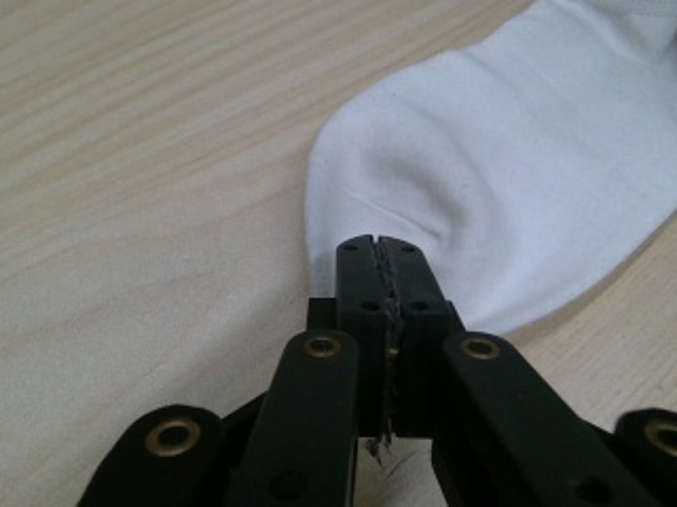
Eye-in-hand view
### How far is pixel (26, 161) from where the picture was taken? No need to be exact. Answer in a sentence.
That's 0.12 m.

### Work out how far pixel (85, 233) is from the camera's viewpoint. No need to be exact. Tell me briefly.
0.12 m.

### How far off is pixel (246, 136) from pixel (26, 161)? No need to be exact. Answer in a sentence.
I get 0.06 m.

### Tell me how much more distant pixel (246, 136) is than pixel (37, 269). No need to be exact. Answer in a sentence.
My estimate is 0.02 m.

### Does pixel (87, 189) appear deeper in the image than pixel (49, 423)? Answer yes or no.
Yes

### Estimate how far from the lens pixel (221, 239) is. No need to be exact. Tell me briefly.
About 0.12 m.

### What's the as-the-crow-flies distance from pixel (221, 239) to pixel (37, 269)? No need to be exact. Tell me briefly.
Around 0.04 m, point to point.

